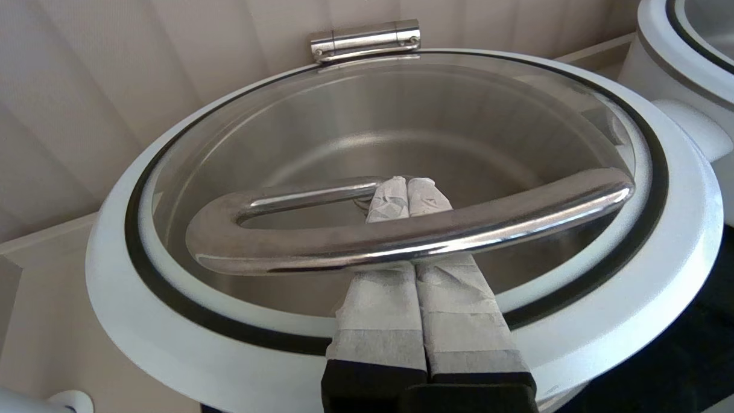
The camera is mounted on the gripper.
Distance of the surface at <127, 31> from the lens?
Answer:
Looking through the camera, the surface at <127, 31> is about 37.7 cm away.
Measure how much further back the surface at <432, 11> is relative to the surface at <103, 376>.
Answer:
The depth offset of the surface at <432, 11> relative to the surface at <103, 376> is 12.9 cm.
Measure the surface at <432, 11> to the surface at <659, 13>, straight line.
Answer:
The actual distance between the surface at <432, 11> and the surface at <659, 13> is close to 22.2 cm.
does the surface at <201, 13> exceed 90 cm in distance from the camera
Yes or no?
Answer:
no
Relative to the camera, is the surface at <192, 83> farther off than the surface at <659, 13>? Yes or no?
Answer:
yes
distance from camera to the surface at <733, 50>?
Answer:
Along the camera's viewing axis, the surface at <733, 50> is 43.4 cm out.
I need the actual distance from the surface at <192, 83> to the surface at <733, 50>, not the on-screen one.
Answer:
The distance from the surface at <192, 83> to the surface at <733, 50> is 59.3 cm.
